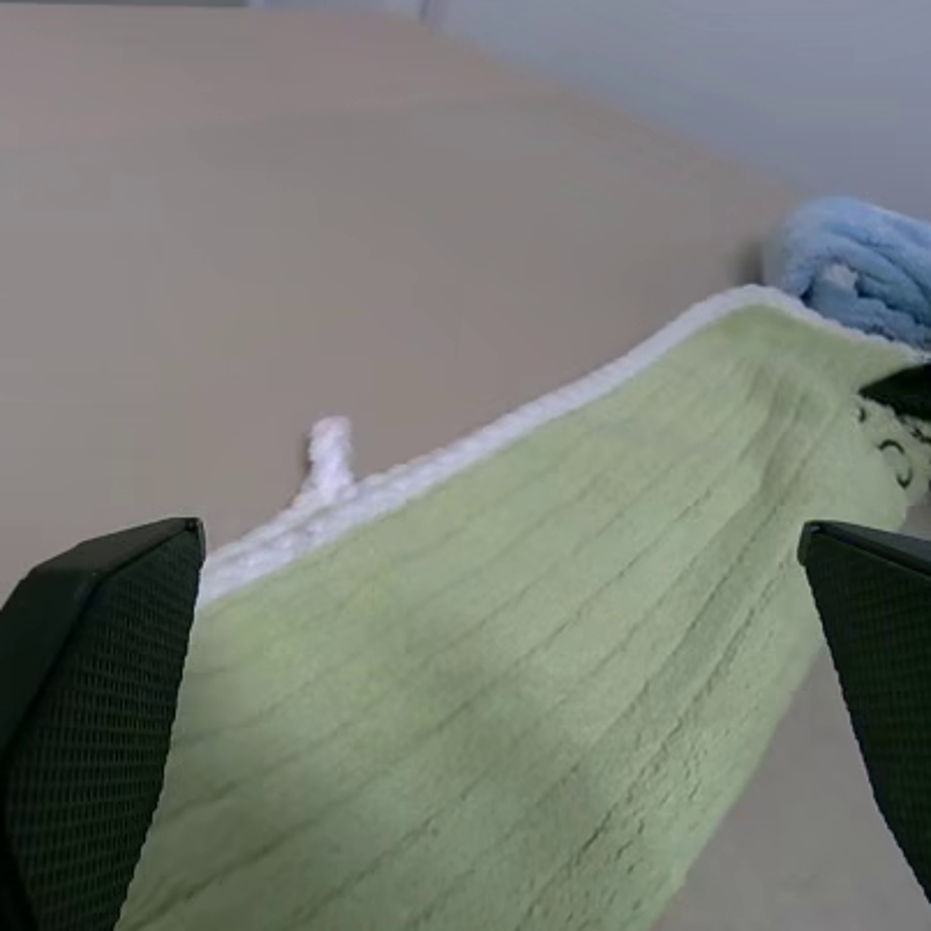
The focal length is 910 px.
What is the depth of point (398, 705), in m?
0.172
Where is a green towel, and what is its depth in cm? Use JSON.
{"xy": [470, 733], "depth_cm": 17.1}
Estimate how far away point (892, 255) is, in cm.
37.4
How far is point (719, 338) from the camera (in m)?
0.331
